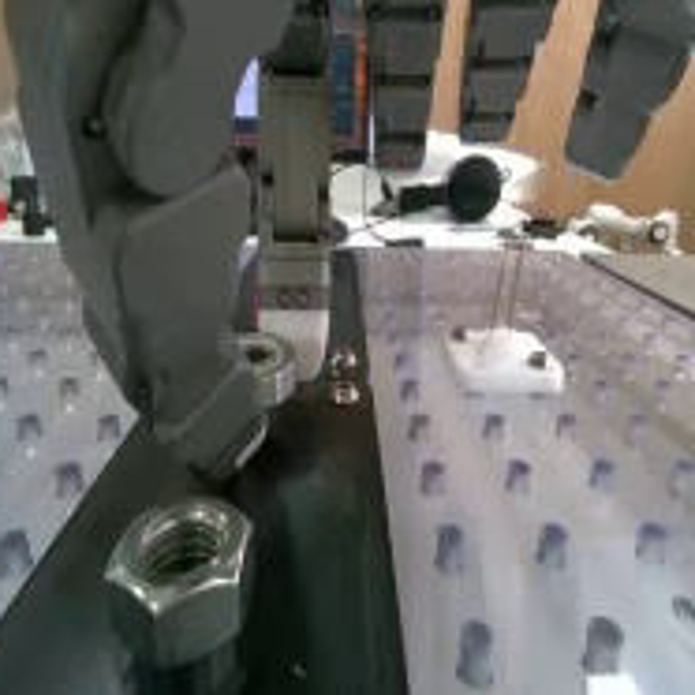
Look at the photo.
Give me the range from the camera to the black flat strip at pixel <323, 506>. Roughly is fine.
Answer:
Measured from the camera, the black flat strip at pixel <323, 506> is 11cm away.
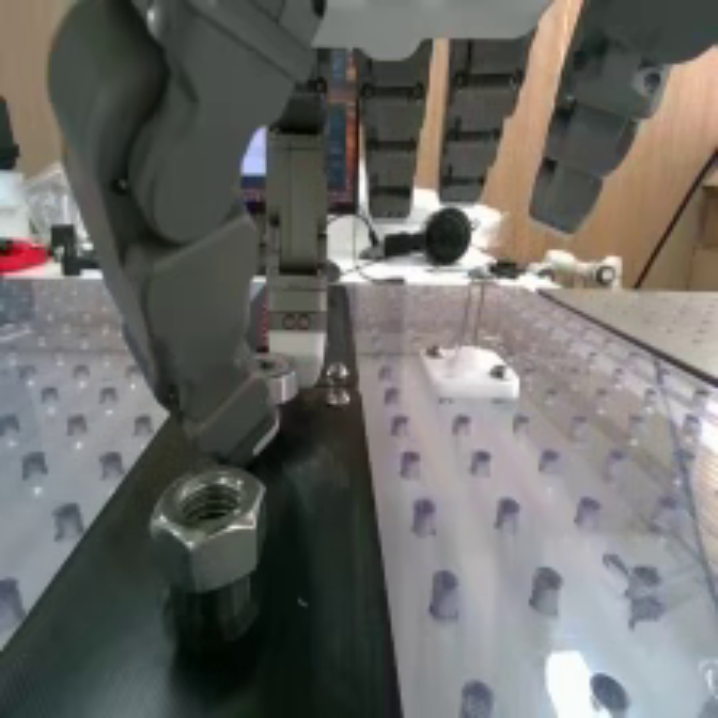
Give me the range from the camera to the black strip at pixel <328, 552>. Roughly is fine.
Answer:
Measured from the camera, the black strip at pixel <328, 552> is 10cm away.
